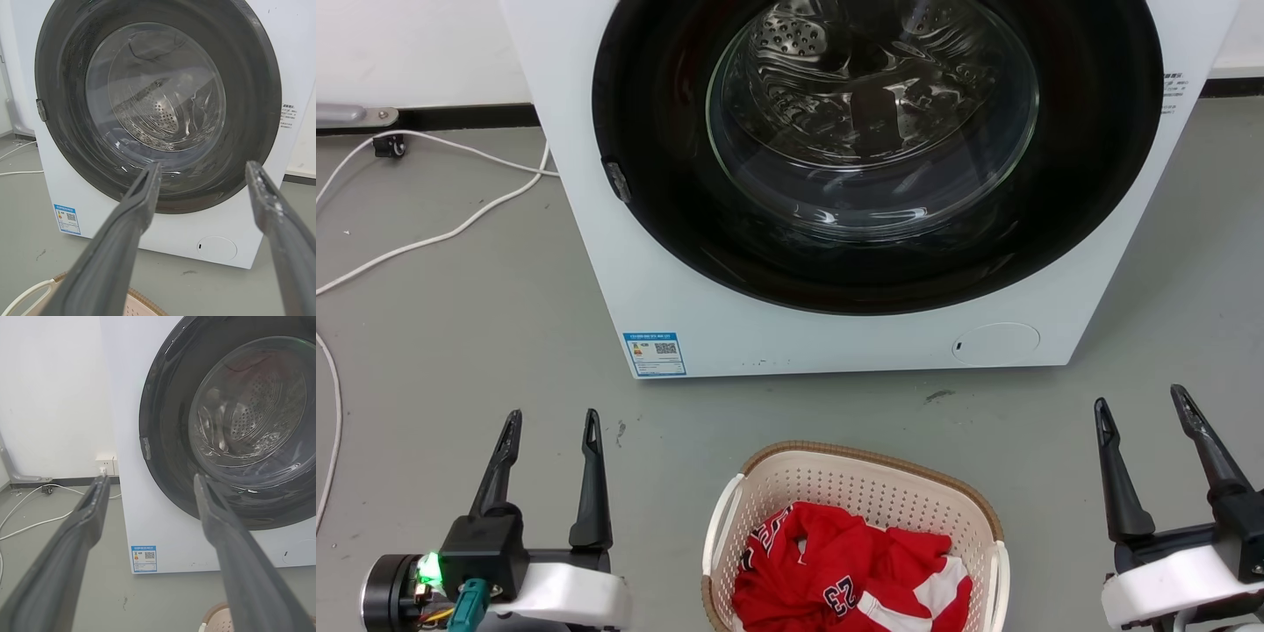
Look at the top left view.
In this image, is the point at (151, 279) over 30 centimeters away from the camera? yes
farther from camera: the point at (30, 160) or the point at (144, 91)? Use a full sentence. Of the pair the point at (30, 160) and the point at (144, 91), the one farther out is the point at (30, 160).
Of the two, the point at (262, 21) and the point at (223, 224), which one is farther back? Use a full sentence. Comparing the point at (223, 224) and the point at (262, 21), the more distant object is the point at (223, 224).
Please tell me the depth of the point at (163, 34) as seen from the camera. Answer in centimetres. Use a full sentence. The point at (163, 34) lies at roughly 40.2 centimeters from the camera.
